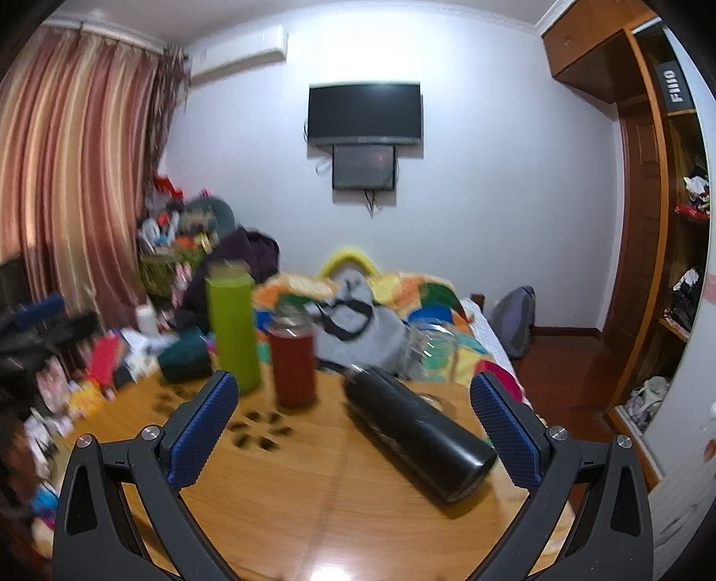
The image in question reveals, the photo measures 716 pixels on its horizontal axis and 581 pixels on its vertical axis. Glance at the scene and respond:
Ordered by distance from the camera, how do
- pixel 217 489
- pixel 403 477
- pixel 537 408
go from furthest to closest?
pixel 537 408 → pixel 403 477 → pixel 217 489

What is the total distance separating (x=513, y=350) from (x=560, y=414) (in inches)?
21.66

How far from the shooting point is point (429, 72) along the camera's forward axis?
1.335 meters

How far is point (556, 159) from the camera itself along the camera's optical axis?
4.483ft

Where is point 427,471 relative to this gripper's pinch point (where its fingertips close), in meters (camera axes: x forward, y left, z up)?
(0.076, -0.067, -0.120)

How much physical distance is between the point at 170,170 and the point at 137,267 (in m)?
0.894

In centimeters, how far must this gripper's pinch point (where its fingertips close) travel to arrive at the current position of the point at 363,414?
19.3

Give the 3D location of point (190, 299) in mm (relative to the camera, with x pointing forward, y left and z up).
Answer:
(1029, 681, -10)

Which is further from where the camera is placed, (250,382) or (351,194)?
(351,194)

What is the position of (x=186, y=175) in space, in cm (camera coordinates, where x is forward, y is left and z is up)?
(181.6, 135.4, 99.2)

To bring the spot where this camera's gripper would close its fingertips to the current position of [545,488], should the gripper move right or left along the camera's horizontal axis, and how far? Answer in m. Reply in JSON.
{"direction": "right", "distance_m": 0.047}

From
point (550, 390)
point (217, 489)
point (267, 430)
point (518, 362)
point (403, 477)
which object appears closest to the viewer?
point (217, 489)

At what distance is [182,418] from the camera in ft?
0.239

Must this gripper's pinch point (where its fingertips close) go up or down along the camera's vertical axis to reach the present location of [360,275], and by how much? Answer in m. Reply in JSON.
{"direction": "up", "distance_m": 0.181}

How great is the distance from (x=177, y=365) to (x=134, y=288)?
1734 millimetres

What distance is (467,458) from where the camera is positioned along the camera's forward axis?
18.3cm

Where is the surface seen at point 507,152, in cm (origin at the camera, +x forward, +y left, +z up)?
(143.5, -103.0, 95.7)

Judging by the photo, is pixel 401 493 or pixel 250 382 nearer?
pixel 401 493

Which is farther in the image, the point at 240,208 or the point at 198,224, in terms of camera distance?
the point at 240,208

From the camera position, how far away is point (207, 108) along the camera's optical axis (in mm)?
1613

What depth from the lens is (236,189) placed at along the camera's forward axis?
71.15 inches

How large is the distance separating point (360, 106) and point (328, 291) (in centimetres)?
125.1

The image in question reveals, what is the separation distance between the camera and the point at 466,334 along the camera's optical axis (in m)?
0.776

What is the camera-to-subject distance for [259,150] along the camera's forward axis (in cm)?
169.1

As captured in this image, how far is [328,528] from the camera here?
0.560 feet

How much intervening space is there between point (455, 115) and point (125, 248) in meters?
2.392

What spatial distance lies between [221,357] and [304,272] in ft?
5.344
